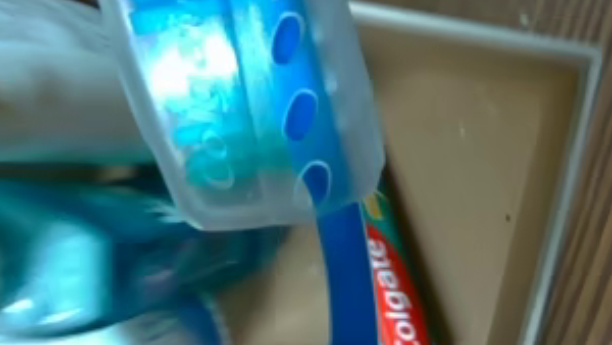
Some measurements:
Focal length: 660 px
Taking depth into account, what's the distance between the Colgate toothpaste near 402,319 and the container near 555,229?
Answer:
7 centimeters
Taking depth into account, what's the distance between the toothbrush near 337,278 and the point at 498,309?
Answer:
19 centimeters
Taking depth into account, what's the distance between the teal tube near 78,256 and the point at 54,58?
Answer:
4 centimeters
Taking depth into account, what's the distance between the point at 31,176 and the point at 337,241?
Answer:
11 centimeters
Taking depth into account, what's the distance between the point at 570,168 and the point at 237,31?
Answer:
20 centimeters
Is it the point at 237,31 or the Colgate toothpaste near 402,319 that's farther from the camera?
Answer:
the Colgate toothpaste near 402,319
